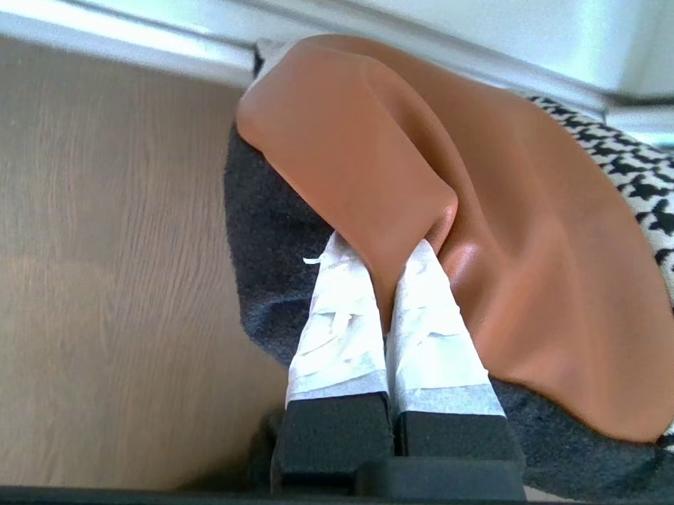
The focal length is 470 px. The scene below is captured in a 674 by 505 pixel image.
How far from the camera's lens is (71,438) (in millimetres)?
565

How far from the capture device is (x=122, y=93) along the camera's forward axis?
498 mm

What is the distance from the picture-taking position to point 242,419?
0.643 m

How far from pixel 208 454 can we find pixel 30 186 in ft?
1.331

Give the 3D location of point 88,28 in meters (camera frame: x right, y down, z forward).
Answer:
(-0.220, -0.198, 0.412)

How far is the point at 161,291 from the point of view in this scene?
1.848ft

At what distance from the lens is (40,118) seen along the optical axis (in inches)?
18.66

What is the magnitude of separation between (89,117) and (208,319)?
0.268m

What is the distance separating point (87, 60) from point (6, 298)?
269 mm

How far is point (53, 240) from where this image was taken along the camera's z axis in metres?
0.506

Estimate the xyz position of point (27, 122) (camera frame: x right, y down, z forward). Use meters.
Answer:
(-0.313, -0.132, 0.470)

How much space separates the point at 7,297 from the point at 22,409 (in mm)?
137

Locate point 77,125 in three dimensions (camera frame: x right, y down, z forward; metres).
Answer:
(-0.272, -0.133, 0.488)

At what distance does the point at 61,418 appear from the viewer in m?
0.554

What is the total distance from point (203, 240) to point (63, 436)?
0.294 metres

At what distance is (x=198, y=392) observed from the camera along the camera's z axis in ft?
2.007

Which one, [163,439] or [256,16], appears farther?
[163,439]

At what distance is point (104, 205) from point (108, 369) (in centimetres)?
20.1

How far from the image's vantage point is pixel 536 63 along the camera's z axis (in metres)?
0.615

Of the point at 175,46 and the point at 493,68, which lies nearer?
the point at 175,46
